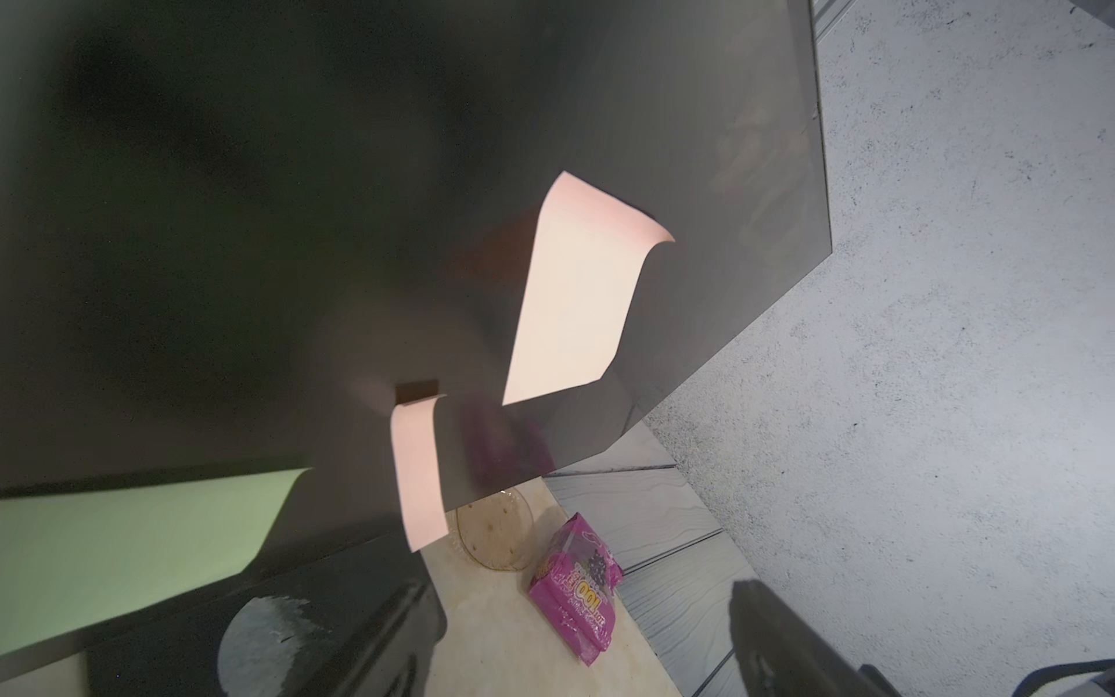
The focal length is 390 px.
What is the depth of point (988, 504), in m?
0.50
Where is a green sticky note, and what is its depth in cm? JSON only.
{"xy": [110, 567], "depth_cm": 13.5}
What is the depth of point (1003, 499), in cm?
49.3
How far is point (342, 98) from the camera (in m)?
0.07
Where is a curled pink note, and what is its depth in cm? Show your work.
Pixel: (412, 417)
Edges: (396, 474), (439, 472)
Size in the image = √((439 − 396)² + (474 − 472)²) = 43 px
Real size ≈ 1.9 cm
Distance = focal length × real size ÷ size in the image = 390 × 1.9 ÷ 43 = 17.2 cm
